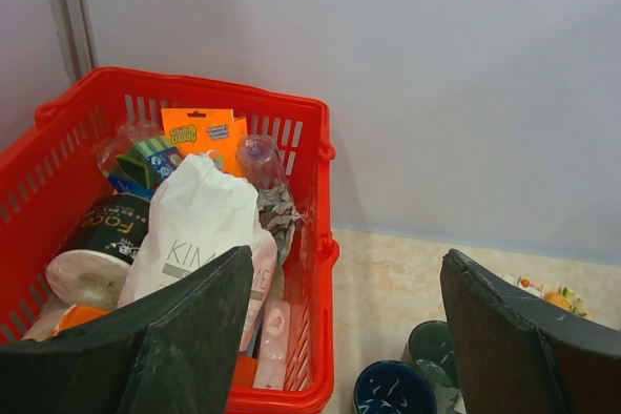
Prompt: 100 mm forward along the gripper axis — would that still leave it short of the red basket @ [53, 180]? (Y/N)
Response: Y

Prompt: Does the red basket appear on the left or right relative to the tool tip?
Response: The red basket lies to the gripper's left.

